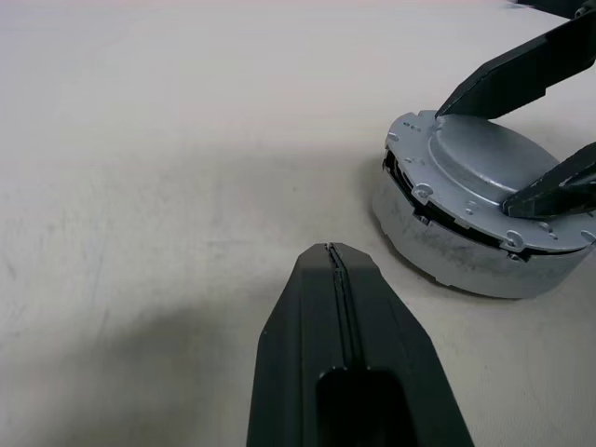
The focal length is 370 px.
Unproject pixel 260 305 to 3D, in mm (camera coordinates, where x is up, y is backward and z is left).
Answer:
(-28, -128, 13)

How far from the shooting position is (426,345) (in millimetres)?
62

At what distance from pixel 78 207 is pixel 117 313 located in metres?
0.061

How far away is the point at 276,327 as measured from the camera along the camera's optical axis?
6.9cm

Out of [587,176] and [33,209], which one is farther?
[33,209]

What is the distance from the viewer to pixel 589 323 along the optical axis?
5.27 inches

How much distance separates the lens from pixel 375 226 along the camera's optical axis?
0.163 metres

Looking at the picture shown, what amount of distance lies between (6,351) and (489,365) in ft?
0.493

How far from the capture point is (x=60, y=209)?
0.505ft

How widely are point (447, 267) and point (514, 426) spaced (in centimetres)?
5.3

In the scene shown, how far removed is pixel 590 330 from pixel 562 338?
0.045ft

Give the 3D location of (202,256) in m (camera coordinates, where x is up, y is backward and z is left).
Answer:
(-0.012, -0.142, 0.037)

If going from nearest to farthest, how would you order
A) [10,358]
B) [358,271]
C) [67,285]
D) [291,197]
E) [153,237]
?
[358,271] → [10,358] → [67,285] → [153,237] → [291,197]

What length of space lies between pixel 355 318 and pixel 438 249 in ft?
0.261

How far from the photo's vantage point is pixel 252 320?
12.3cm

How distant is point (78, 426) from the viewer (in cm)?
9.6

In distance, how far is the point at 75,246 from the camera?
14.0cm

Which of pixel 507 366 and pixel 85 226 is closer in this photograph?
pixel 507 366

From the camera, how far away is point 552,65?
0.548ft

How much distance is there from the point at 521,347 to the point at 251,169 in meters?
0.138

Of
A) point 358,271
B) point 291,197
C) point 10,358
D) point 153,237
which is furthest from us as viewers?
point 291,197

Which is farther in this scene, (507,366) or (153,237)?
(153,237)

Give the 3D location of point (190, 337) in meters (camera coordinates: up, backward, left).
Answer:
(-0.036, -0.117, 0.034)
